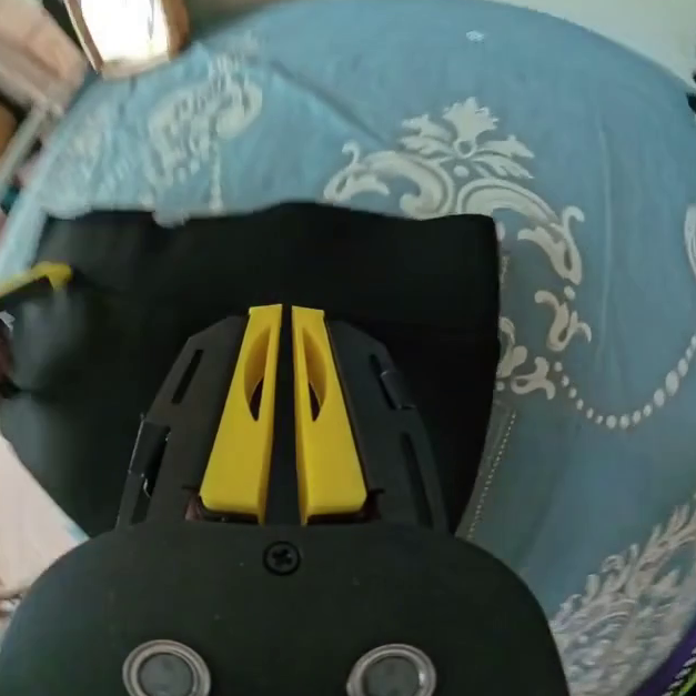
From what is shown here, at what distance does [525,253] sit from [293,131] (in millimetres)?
369

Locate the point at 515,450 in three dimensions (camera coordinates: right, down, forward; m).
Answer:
(0.175, 0.105, 0.295)

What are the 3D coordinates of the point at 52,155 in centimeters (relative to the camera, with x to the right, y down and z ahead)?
(-102.0, -68.0, 62.5)

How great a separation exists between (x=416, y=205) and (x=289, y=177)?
185mm

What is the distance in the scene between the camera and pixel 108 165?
20.18 inches

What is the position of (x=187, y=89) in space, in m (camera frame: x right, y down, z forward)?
(-0.340, -0.593, 0.487)

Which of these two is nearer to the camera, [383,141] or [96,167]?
[383,141]

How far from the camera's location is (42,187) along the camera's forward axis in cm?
59.6

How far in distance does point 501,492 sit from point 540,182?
35.0 cm

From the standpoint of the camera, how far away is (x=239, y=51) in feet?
1.517

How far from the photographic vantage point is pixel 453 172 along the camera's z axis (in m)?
0.342

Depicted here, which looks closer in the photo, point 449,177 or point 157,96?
point 449,177

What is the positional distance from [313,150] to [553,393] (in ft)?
1.406

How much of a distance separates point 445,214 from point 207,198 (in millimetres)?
357

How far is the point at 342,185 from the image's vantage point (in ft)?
1.219

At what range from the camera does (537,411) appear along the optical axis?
0.296 meters

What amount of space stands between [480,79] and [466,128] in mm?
114

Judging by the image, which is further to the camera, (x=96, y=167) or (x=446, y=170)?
(x=96, y=167)

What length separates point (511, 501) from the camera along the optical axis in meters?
0.286

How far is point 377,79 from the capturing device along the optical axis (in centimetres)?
37.8

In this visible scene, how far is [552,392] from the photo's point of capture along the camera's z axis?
29.5cm
